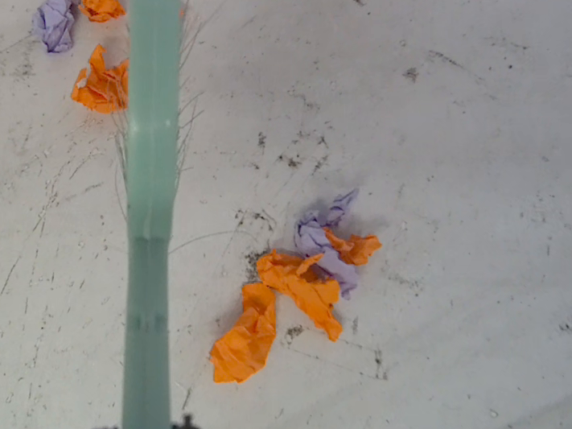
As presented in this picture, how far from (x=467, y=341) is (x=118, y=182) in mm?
199

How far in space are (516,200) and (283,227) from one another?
12.4cm

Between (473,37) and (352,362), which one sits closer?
(352,362)

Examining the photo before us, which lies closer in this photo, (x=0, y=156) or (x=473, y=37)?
(x=0, y=156)

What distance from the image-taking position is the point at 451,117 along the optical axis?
0.342 metres

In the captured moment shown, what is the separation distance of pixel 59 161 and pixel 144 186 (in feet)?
0.783

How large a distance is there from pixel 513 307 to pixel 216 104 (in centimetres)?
18.4

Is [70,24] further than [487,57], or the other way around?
[487,57]

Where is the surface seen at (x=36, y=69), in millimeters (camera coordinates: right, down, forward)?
(-158, -86, 313)

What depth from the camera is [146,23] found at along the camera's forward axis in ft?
0.307

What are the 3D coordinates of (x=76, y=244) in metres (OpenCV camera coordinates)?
(-0.121, 0.017, 0.298)

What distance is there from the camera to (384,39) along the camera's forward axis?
347 mm

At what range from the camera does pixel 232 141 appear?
322 millimetres

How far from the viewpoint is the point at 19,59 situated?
312 mm

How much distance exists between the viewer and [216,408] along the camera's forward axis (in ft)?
0.967

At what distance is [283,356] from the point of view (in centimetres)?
30.4

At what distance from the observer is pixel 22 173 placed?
0.300m
